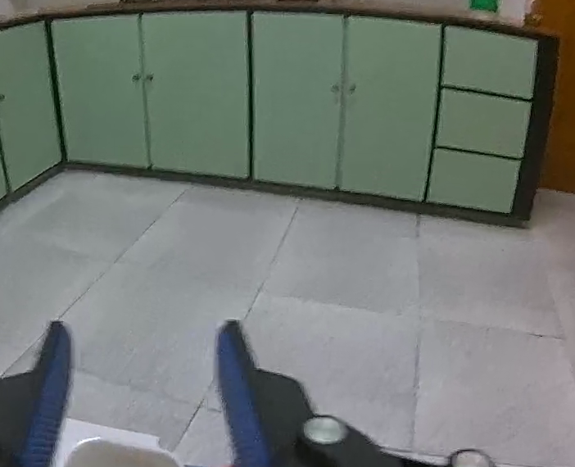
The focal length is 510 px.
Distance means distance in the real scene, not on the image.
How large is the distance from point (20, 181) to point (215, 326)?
119.9 centimetres

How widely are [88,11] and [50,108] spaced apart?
0.496m

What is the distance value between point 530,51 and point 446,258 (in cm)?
81.4

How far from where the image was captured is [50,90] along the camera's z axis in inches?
80.35

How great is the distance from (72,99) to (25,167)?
1.293ft

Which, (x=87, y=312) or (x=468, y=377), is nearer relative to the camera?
(x=468, y=377)

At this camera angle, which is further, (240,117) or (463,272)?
(240,117)

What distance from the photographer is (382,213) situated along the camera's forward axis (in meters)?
2.008

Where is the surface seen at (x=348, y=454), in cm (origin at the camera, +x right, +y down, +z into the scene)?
(1.3, 3.8, 8.3)

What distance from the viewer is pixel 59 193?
202.7cm

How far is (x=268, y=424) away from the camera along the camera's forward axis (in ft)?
0.306

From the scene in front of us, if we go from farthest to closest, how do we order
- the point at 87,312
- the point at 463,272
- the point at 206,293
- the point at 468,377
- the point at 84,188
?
the point at 84,188 > the point at 463,272 > the point at 206,293 > the point at 87,312 > the point at 468,377

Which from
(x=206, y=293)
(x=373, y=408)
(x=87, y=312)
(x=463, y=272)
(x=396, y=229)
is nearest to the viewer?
(x=373, y=408)

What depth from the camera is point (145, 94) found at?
201.4cm

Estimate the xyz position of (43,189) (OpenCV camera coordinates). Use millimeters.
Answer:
(-1085, -197, 2059)

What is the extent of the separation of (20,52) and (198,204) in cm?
100.0

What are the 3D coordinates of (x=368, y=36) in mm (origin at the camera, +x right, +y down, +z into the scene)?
(329, -700, 1729)

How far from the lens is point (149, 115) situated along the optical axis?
205.7 cm

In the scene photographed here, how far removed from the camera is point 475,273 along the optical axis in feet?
5.421

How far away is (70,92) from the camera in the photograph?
207.1cm

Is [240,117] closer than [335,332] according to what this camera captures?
No

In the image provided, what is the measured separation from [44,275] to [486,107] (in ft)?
5.516

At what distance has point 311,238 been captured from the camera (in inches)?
70.60
